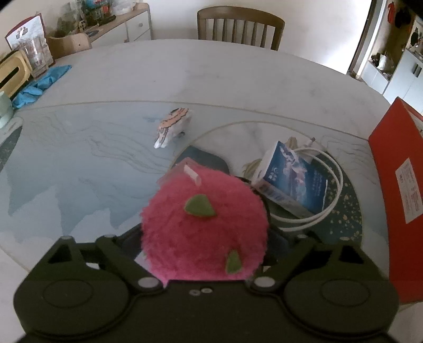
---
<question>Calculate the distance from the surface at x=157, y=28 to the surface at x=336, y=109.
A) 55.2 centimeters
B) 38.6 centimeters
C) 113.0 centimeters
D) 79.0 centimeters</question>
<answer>C)</answer>
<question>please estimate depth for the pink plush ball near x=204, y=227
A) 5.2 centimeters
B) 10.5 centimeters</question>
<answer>B)</answer>
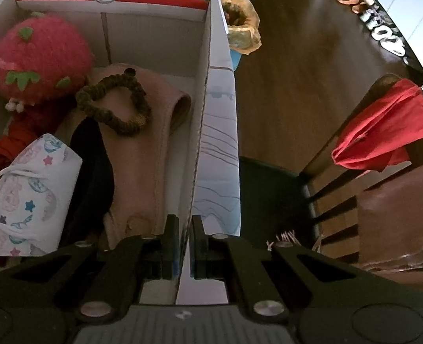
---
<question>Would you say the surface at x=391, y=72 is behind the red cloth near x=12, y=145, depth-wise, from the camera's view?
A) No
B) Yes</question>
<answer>B)</answer>
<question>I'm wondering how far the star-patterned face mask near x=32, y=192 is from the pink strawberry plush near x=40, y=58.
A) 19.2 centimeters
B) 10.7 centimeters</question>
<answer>B)</answer>
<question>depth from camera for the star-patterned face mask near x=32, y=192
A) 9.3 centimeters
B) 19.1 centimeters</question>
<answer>B)</answer>
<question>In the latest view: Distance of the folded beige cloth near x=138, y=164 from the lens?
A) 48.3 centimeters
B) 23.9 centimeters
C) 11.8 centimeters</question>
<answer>B)</answer>
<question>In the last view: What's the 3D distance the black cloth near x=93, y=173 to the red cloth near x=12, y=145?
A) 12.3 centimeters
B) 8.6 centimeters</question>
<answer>B)</answer>
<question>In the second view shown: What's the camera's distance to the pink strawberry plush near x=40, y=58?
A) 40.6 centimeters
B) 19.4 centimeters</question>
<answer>B)</answer>
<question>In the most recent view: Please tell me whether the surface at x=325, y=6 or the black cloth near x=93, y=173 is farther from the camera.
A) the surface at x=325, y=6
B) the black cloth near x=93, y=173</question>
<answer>A)</answer>
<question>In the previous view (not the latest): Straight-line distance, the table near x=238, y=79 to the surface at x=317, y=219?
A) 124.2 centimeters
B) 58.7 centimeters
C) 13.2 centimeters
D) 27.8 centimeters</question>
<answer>D)</answer>
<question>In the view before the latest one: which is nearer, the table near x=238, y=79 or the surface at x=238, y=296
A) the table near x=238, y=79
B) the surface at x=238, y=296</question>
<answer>B)</answer>
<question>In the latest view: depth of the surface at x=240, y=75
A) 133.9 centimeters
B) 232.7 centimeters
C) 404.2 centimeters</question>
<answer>A)</answer>
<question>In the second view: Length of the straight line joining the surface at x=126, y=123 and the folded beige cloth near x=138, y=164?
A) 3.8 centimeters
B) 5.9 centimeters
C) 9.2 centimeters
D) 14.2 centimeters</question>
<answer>A)</answer>
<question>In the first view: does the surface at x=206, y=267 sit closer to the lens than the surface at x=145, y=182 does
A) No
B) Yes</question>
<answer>B)</answer>
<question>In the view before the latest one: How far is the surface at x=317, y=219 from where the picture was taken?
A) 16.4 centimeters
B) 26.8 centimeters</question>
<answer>A)</answer>
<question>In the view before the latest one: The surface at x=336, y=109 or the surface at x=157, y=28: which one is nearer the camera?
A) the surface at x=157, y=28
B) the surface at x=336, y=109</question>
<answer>B)</answer>
